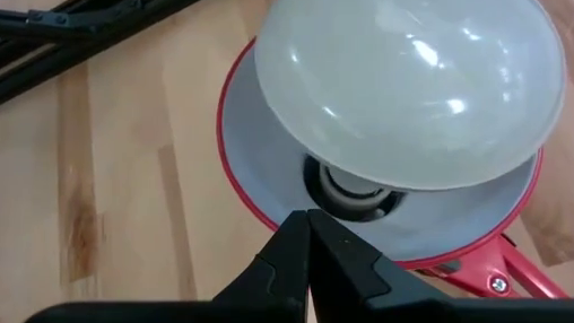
does the spot at column 214, row 204 sit closer to the lens than the spot at column 562, row 193 does
No
which is nearer, the spot at column 209, row 237 or the spot at column 432, row 111
The spot at column 432, row 111
I'd like the distance from the camera to the spot at column 67, row 279. Measure in meters.
0.330m
Given the spot at column 161, row 243 and the spot at column 572, row 287, return the one closer to the camera.
The spot at column 572, row 287
So how far is the spot at column 572, row 287 from the spot at column 432, row 111, in meters?
0.177m
For the log: distance between the spot at column 214, row 204 and the spot at column 562, row 193, in meters?
0.241m
